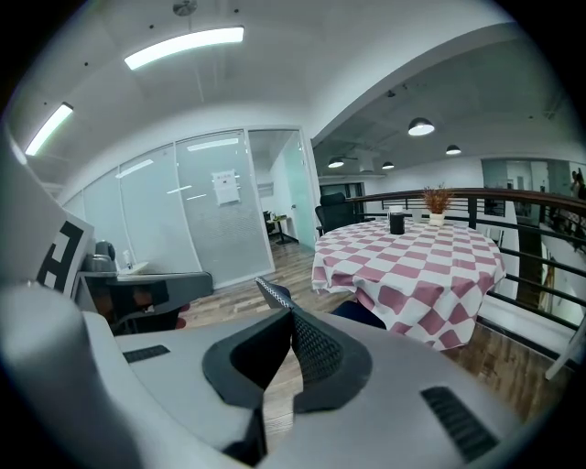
- Guess how far the spot at (273, 150) is from the lens. Use feet.
- 8.7 feet.
- i need the depth for the spot at (253, 267)
Use feet.
- 7.0 feet.
- I'd like the distance from the camera to the spot at (191, 125). Use feet.
- 4.8 feet.
- the depth at the spot at (274, 116)? Use feet.
- 6.1 feet.
